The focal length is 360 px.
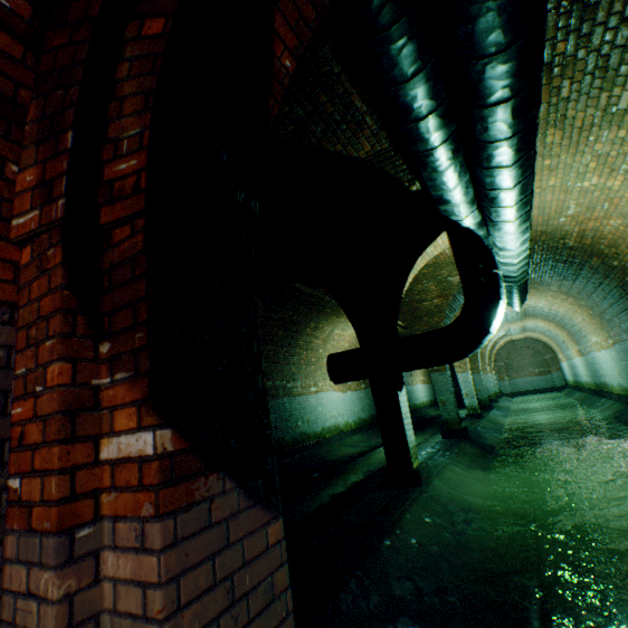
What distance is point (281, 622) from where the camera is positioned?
146 centimetres

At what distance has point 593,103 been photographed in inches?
163

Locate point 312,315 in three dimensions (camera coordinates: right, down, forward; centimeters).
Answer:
(-7, 7, 1174)

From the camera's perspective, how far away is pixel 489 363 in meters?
27.6

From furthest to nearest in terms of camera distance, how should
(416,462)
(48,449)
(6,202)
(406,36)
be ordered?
(416,462)
(406,36)
(6,202)
(48,449)

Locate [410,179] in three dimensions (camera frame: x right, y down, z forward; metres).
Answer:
(1.32, -1.84, 4.95)

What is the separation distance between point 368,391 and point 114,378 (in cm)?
1757

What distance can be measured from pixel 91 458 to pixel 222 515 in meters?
0.52

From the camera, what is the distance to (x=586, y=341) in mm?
15719

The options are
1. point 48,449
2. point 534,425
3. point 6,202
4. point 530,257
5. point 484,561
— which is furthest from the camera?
point 534,425

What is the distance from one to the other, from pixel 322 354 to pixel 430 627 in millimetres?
11507

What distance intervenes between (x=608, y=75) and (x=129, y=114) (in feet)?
15.3

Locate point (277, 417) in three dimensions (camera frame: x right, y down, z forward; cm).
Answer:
(-115, 325, 1116)

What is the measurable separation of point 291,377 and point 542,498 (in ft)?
26.2

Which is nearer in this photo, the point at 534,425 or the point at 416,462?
the point at 416,462

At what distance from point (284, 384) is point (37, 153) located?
1076cm

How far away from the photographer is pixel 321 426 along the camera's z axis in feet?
43.7

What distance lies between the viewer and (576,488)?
19.0 ft

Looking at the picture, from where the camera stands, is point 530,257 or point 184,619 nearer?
point 184,619

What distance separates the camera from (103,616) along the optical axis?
3.83 feet

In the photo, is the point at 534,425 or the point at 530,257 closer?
the point at 530,257

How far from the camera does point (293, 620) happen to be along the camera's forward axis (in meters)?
1.52

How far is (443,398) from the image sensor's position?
1022 cm
